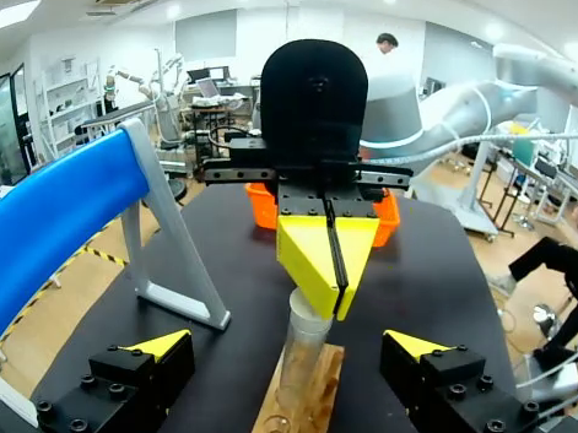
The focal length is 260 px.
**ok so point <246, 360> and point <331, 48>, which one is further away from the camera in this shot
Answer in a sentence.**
It would be point <246, 360>.

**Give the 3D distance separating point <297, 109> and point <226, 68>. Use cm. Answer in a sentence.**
The distance is about 559.2 cm.

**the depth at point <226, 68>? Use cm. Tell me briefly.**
466.9 cm, roughly.

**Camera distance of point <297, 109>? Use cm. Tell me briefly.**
Looks like 15.0 cm.

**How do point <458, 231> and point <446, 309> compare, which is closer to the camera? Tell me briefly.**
Should be point <446, 309>.

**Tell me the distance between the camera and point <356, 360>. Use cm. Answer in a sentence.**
It's 29.3 cm away.

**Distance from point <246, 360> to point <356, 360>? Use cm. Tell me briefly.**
About 14.3 cm.

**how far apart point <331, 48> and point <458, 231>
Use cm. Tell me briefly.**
Somewhere around 60.5 cm.

